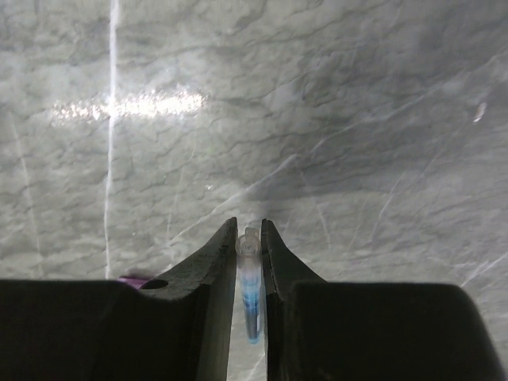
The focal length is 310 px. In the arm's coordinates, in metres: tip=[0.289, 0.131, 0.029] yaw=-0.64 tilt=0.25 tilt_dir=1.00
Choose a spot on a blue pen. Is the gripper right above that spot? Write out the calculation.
Blue pen: at (248, 246)
Going straight down, the gripper lands at: (250, 202)
Offset right in the picture ≈ 0.000 m
Offset up in the picture ≈ 0.006 m (as if seen from straight overhead; perspective puts the point's pixel below the landing spot)
Picture right, in the arm's axes = (cos(yaw), sin(yaw)) = (cos(-0.64), sin(-0.64)) = (0.802, -0.597)
Picture up, in the arm's axes = (-sin(yaw), cos(yaw)) = (0.597, 0.802)
Move = offset right × picture right + offset up × picture up = 0.000 × (0.802, -0.597) + 0.006 × (0.597, 0.802) = (0.004, 0.005) m
Target = tip + move = (0.289, 0.131) + (0.004, 0.005) = (0.293, 0.136) m
Length of the move = √(0.004² + 0.005²) = 0.006 m
Lined up (within 0.02 m)? 0.006 < 0.02, so yes
